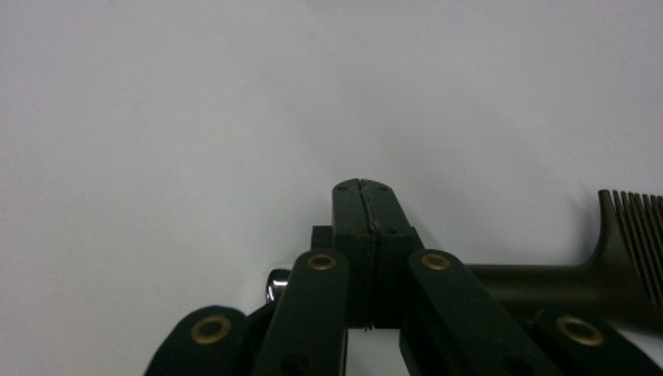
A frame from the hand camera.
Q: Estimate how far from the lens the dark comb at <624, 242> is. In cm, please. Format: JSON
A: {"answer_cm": 10.1}
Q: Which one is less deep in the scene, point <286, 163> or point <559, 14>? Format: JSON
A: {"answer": "point <286, 163>"}
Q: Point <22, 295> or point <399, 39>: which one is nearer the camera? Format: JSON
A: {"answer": "point <22, 295>"}
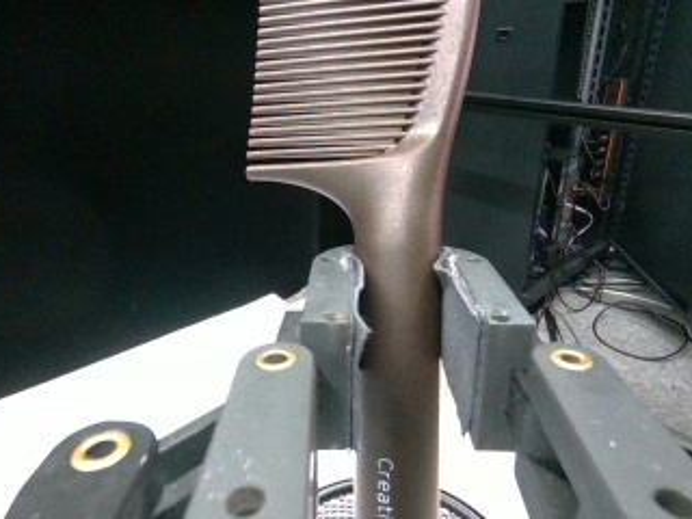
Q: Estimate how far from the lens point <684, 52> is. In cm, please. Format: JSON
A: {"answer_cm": 133.5}
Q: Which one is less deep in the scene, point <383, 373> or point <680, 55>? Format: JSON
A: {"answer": "point <383, 373>"}
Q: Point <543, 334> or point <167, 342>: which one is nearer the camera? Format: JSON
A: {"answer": "point <167, 342>"}
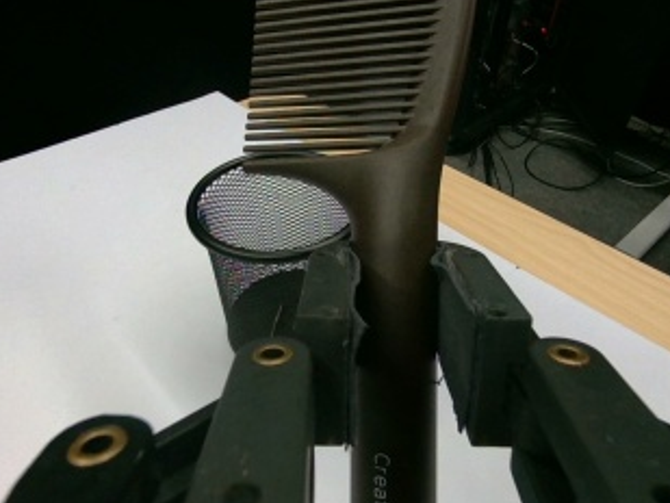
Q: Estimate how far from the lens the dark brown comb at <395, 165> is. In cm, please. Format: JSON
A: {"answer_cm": 8.1}
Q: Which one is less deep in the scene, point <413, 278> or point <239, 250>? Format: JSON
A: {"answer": "point <413, 278>"}
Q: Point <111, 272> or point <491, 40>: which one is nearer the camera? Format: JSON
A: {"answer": "point <111, 272>"}
